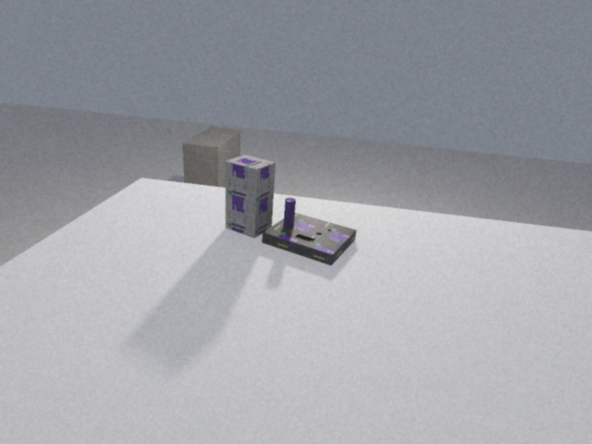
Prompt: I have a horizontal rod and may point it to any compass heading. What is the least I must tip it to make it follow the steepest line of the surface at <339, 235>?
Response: Around 0°

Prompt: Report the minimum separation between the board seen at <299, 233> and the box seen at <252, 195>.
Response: Around 1.3 cm

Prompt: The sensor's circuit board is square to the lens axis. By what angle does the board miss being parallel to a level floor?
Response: Around 65°

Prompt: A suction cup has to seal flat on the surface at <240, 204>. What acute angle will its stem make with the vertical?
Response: Around 90°

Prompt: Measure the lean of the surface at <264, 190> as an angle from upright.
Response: Around 0°

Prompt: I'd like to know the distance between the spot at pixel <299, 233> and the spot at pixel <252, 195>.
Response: Around 8.5 cm

